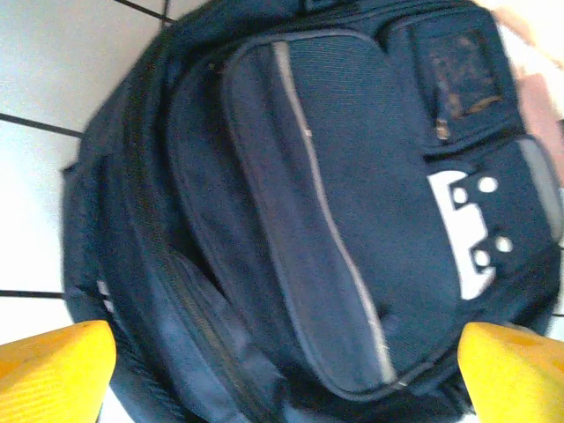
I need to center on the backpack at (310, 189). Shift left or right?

right

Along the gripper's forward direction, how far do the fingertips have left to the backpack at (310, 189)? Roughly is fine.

around 14 centimeters

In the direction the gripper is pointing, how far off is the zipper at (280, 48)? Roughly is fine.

around 18 centimeters

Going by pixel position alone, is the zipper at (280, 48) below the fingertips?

no

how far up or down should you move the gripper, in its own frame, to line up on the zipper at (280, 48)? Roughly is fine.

up: 7 centimeters

